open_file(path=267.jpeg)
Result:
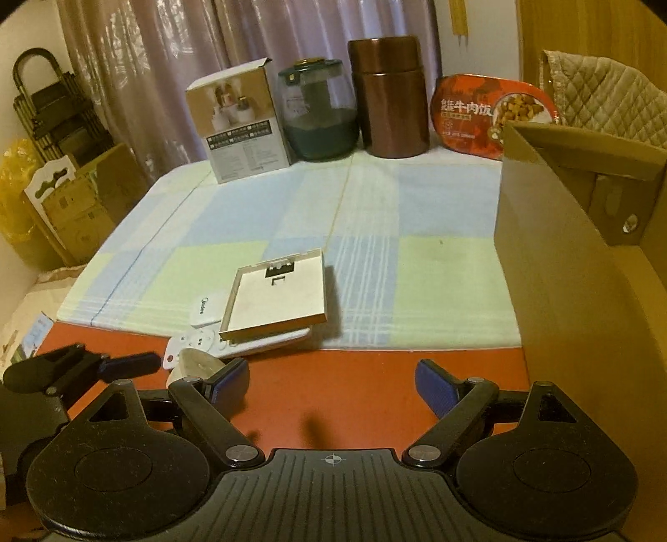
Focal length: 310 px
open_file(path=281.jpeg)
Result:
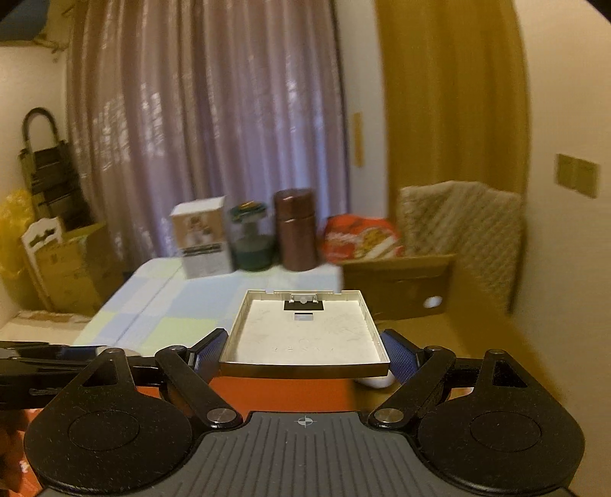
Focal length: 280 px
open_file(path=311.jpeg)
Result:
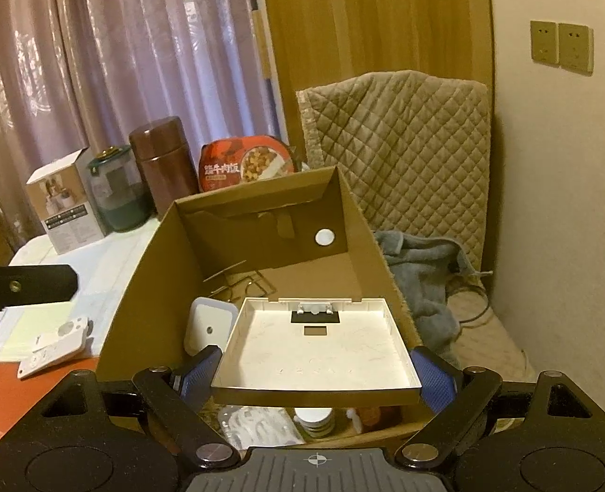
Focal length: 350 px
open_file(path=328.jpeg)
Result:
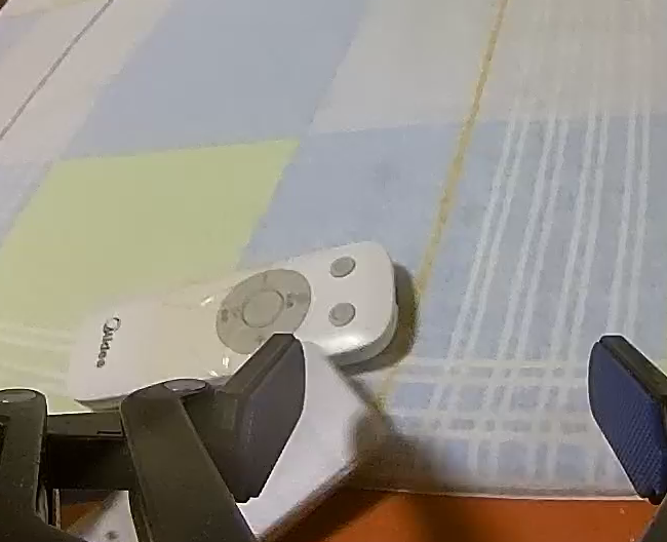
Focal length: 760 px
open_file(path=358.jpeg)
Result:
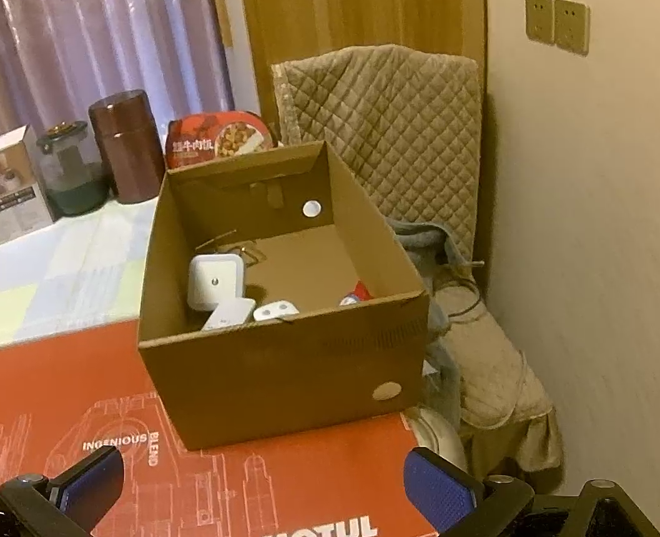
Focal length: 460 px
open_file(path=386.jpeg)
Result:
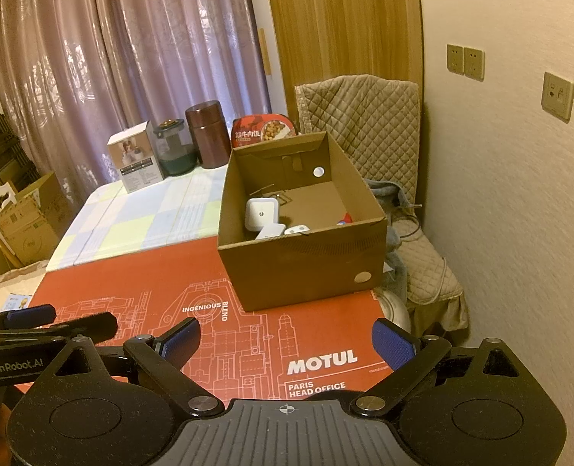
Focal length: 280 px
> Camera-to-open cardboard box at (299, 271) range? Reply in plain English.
The depth is 37.0 cm.
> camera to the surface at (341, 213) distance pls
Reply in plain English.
Estimated at 56.6 cm.
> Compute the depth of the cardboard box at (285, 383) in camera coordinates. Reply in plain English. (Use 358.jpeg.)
Approximately 34.6 cm.
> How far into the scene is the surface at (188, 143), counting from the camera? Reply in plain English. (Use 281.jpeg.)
The surface at (188, 143) sits about 140.7 cm away.
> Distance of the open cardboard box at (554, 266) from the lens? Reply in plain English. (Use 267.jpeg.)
Roughly 14.1 cm.
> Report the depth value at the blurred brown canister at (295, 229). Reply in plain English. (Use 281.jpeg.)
About 68.3 cm from the camera.
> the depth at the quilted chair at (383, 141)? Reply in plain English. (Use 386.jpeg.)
About 88.5 cm from the camera.
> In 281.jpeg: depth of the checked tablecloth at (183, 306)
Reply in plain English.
61.5 cm.
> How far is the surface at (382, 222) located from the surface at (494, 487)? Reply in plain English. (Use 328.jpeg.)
Approximately 10.5 cm.
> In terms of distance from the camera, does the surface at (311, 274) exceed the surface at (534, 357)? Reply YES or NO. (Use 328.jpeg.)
YES
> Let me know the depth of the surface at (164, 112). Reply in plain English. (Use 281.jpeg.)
134.9 cm.
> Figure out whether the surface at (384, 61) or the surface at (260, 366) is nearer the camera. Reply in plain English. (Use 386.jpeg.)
The surface at (260, 366) is the nearer one.
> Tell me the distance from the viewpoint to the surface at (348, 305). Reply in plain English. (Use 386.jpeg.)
Roughly 39.7 cm.
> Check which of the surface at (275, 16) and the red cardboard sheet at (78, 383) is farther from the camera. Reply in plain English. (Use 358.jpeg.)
Farther: the surface at (275, 16)
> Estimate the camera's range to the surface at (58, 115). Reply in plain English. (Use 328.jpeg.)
Around 40.5 cm.
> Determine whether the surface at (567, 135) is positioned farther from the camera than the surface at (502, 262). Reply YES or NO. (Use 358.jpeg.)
NO
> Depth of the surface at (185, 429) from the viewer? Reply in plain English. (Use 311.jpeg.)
6.3 cm from the camera.
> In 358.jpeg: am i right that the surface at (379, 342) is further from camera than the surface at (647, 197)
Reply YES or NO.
NO
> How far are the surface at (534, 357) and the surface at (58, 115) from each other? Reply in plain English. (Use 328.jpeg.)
Just about 31.0 cm.
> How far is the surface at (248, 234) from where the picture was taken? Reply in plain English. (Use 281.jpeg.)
It's roughly 70.6 cm from the lens.
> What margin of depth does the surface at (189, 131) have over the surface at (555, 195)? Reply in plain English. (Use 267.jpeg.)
120.0 cm, approximately.
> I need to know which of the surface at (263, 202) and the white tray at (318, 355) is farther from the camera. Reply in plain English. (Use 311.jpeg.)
I'd go with the surface at (263, 202).
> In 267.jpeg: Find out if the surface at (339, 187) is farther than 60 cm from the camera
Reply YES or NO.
NO
